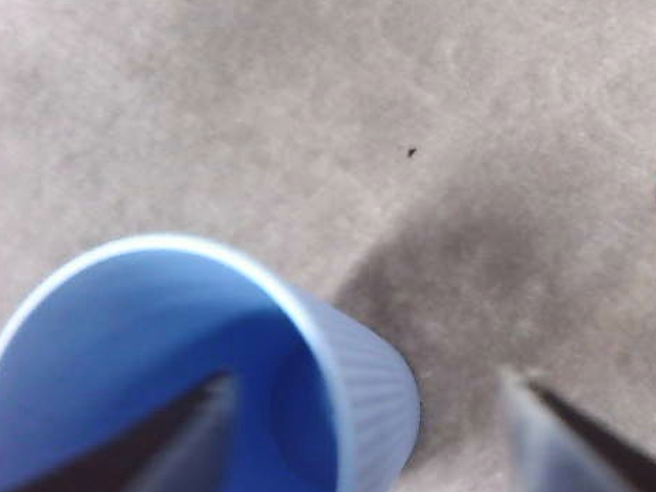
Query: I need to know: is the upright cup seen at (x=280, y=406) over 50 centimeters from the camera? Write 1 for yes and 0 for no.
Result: 0
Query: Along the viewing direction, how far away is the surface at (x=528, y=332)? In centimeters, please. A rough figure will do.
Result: Somewhere near 20 centimeters.
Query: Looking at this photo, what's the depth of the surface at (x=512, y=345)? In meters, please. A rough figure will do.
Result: Roughly 0.20 meters from the viewpoint.
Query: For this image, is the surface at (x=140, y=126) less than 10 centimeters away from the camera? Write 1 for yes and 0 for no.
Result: 0
